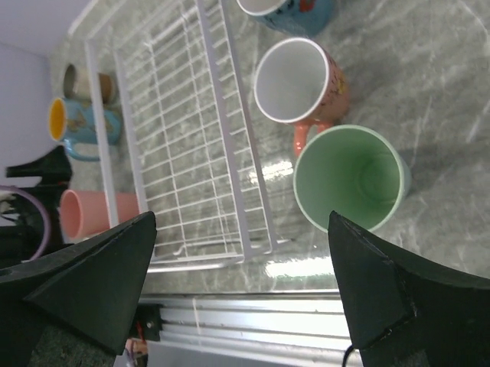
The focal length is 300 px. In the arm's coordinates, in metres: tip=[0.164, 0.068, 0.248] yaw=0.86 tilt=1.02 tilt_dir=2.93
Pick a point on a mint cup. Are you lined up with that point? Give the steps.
Mint cup: pixel (351, 177)
Spot straight below the gripper: (380, 193)
Offset right in the picture ≈ -0.026 m
Offset up in the picture ≈ 0.018 m
Picture right, in the arm's axes = (cos(yaw), sin(yaw)) = (cos(0.86), sin(0.86)) = (0.652, 0.758)
Picture up, in the arm's axes = (-sin(yaw), cos(yaw)) = (-0.758, 0.652)
Move = offset right × picture right + offset up × picture up = -0.026 × (0.652, 0.758) + 0.018 × (-0.758, 0.652) = (-0.031, -0.008) m
Target = tip + move = (0.164, 0.068) + (-0.031, -0.008) = (0.133, 0.060) m
Length of the move = √((-0.031)² + (-0.008)²) = 0.032 m
Lined up (within 0.02 m)? 0.032 ≥ 0.02, so no
